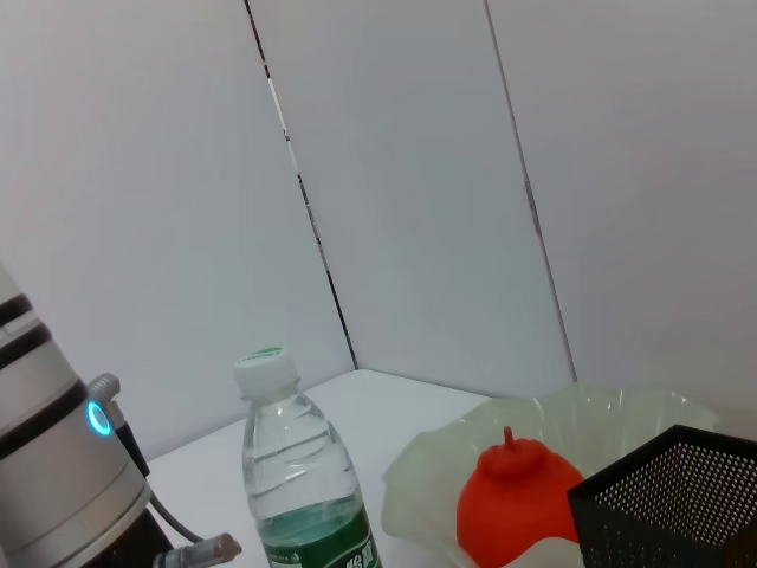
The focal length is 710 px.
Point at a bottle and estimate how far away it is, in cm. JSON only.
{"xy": [303, 481], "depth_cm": 37.8}
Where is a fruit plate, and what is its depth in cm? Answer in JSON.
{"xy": [432, 468], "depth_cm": 50.6}
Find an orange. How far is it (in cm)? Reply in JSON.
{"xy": [516, 497], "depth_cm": 41.8}
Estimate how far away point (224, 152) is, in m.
0.872
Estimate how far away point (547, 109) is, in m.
0.540
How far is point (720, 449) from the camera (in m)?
0.310
